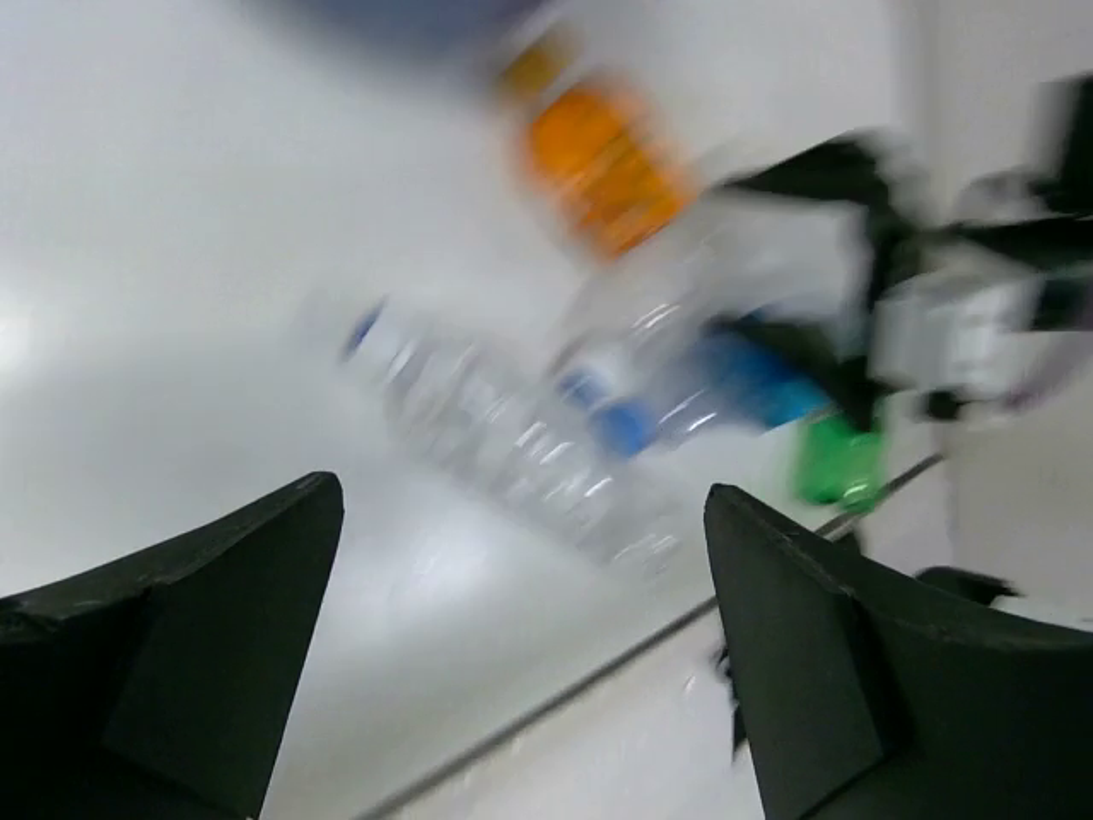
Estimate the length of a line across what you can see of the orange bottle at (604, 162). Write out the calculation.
Real size ≈ 11.6 cm
Edges: (522, 51), (656, 231)
Apparent size = √((656 - 522)² + (231 - 51)²) = 224 px
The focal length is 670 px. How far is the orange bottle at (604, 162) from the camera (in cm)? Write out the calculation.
Distance from the camera = focal length · real size / apparent size = 670 · 11.6 / 224 = 34.7 cm
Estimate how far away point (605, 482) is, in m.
0.426
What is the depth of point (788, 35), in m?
0.539
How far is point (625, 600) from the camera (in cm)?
44.0
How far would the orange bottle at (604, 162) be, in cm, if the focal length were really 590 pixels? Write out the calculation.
Distance from the camera = focal length · real size / apparent size = 590 · 11.6 / 224 = 30.6 cm
